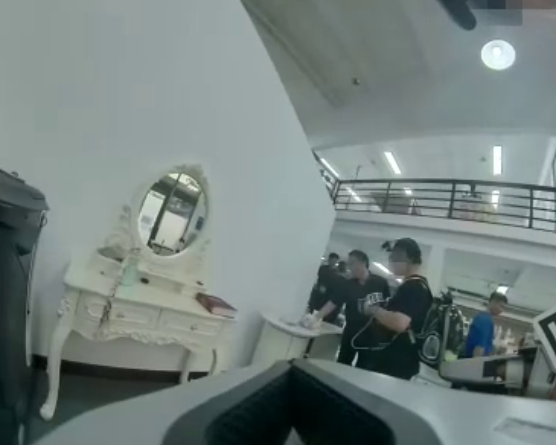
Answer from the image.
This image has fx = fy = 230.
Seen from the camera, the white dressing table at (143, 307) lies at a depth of 1.0 m.
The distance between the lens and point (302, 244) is 2.3 m.
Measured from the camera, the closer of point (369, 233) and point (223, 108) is point (223, 108).
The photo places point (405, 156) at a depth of 5.3 m.
